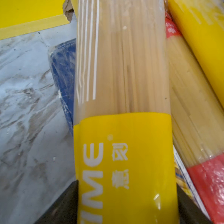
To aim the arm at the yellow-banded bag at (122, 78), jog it 0.0 in to the left and 2.9 in up.
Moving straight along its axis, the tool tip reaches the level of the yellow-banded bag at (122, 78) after 0.8 in.
